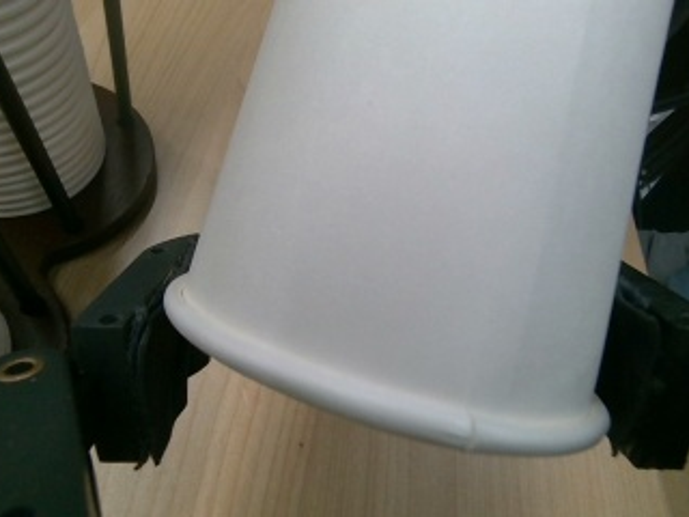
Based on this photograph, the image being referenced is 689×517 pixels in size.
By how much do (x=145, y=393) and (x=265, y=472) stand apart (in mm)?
121

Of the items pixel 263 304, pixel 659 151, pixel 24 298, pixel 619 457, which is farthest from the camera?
pixel 659 151

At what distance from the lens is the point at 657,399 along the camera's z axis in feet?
0.236

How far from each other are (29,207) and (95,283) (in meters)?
0.040

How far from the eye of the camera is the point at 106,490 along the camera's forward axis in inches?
6.16

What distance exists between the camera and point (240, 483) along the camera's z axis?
168mm

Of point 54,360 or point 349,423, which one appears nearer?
point 54,360

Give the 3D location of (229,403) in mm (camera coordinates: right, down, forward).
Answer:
(-45, 57, 182)

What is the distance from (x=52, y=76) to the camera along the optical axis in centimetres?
15.5

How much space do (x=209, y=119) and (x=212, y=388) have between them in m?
0.150

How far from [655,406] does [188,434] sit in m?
0.152

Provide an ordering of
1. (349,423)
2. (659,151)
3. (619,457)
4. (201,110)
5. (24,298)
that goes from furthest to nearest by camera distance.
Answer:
1. (659,151)
2. (201,110)
3. (619,457)
4. (349,423)
5. (24,298)

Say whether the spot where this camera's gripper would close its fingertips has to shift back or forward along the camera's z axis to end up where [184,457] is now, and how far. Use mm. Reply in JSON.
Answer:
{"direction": "forward", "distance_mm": 56}

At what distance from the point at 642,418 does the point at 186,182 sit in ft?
0.692

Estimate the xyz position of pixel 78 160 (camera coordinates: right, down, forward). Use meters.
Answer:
(-0.111, -0.041, 0.189)

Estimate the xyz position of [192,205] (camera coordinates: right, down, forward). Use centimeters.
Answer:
(-7.4, -2.6, 22.5)

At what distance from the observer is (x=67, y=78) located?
164 mm

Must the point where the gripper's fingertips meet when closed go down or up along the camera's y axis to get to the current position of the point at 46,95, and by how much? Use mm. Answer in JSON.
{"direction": "up", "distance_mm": 59}

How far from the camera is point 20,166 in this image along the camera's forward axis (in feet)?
0.551

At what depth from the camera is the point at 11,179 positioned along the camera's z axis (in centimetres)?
17.1

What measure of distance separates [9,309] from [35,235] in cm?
3.3

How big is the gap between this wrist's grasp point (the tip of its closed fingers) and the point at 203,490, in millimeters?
111

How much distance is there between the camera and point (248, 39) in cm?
30.0

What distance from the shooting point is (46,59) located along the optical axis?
14.9 centimetres

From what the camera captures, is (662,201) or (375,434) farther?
(662,201)

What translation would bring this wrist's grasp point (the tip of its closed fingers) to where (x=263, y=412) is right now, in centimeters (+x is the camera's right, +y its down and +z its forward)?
(-3.6, 5.9, 7.1)

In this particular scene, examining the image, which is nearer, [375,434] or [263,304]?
[263,304]
